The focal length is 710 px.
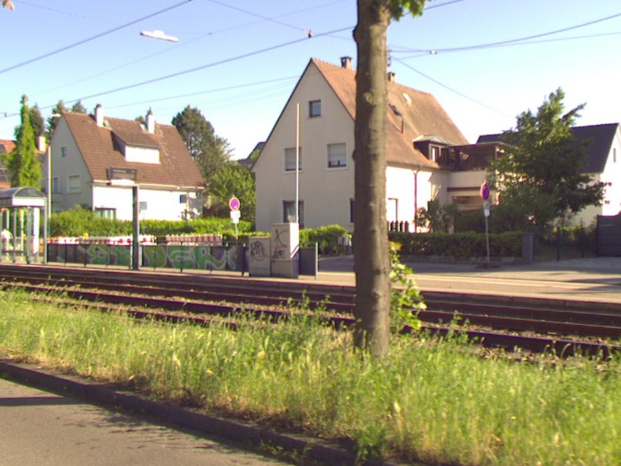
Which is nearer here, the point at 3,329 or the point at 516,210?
the point at 3,329

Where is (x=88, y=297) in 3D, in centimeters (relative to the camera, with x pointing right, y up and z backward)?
(-550, -155, -1773)

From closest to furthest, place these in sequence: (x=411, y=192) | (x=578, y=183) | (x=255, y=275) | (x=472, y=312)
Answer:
(x=472, y=312) < (x=255, y=275) < (x=578, y=183) < (x=411, y=192)

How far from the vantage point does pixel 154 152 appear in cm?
6152

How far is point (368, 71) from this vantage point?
19.1 ft

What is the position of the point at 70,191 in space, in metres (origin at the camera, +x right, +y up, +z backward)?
(-19.68, 3.32, -58.27)

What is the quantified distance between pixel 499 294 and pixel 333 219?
74.1ft

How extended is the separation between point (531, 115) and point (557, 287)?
1556 cm

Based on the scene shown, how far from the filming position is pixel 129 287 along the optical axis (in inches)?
787

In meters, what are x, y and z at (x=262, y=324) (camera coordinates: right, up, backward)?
(-0.80, -1.49, -11.93)

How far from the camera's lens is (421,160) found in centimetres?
4176

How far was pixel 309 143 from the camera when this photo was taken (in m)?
40.6

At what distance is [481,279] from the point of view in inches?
893

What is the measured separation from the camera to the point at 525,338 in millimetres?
10151

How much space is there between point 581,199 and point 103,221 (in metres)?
38.5

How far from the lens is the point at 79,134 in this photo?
193 ft

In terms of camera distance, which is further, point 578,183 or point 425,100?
point 425,100

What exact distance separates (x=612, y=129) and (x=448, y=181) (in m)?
25.1

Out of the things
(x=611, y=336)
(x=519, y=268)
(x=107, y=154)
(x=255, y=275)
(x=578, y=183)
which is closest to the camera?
(x=611, y=336)

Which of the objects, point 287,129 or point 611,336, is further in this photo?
point 287,129

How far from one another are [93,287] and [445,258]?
13.3 m

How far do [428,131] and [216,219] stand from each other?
25415mm

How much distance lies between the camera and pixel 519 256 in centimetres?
2546
